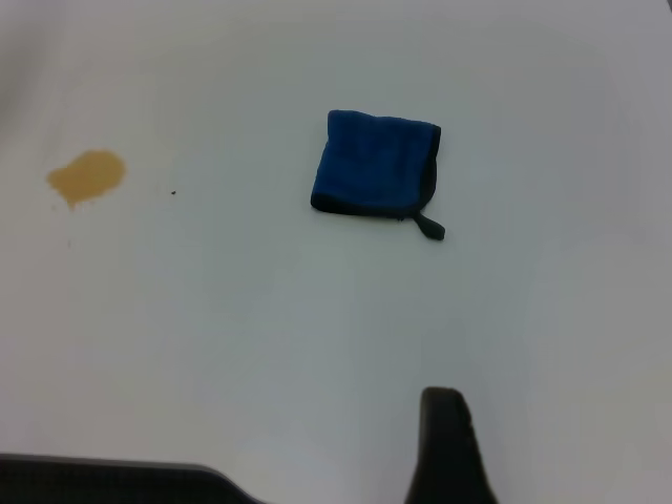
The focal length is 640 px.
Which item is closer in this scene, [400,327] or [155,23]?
[400,327]

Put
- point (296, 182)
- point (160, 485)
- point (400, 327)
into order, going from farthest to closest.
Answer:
1. point (296, 182)
2. point (400, 327)
3. point (160, 485)

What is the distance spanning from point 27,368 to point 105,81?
31.6 cm

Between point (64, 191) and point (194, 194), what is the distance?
12.0cm

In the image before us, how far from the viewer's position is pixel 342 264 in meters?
0.548

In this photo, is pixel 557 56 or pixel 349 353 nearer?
pixel 349 353

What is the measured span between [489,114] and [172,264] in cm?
33.9

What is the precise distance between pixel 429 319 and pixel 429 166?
0.155 m

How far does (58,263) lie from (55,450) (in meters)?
0.164

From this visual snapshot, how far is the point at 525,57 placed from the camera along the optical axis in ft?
2.224

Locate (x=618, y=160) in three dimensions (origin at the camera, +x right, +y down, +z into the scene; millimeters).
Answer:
(270, -91, 604)

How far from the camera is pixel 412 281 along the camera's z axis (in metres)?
0.538

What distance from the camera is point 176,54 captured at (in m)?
0.689

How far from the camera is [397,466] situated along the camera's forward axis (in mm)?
458

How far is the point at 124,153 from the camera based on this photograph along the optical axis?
0.617 metres

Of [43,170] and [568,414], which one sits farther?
[43,170]

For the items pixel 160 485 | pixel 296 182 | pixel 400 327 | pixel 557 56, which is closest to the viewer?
pixel 160 485

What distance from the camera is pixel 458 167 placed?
60.2cm

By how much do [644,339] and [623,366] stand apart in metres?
0.032

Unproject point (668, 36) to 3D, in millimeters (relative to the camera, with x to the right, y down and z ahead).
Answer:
(364, -239, 693)

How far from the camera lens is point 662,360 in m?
0.498

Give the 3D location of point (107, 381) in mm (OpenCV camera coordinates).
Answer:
(-171, 96, 495)

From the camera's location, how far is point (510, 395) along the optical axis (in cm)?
48.5
